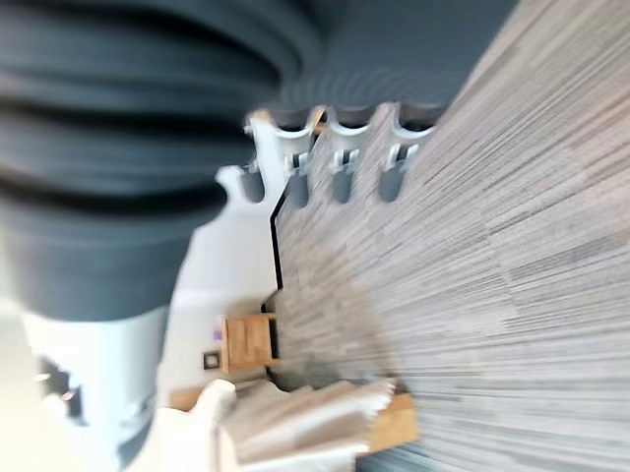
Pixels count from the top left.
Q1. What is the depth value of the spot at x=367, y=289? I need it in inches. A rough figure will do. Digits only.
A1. 49

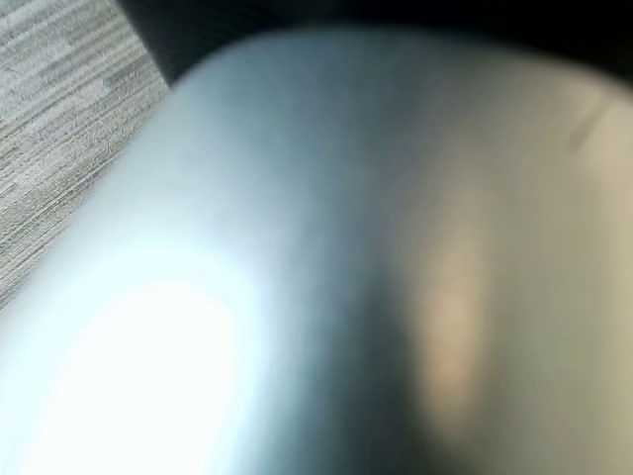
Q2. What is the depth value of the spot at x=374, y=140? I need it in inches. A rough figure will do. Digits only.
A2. 3

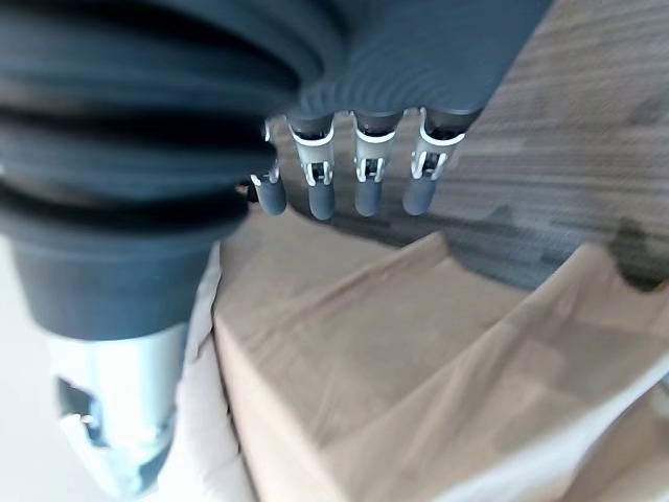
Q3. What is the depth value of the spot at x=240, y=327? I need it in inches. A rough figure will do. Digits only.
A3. 17

